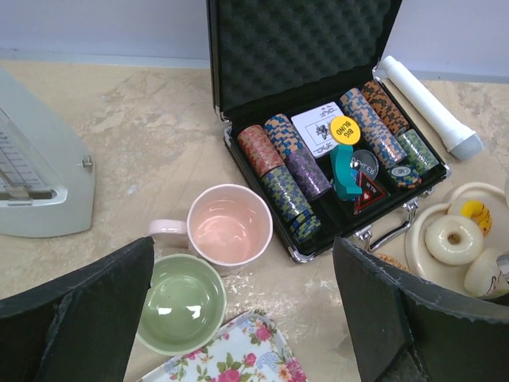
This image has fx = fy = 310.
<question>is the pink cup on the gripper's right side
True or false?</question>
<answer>False</answer>
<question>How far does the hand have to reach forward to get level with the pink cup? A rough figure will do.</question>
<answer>15cm</answer>
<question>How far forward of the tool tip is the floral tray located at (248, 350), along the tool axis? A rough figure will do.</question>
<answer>2cm</answer>
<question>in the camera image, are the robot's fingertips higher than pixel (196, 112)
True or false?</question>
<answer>False</answer>
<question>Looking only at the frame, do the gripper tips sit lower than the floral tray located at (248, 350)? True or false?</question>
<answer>False</answer>
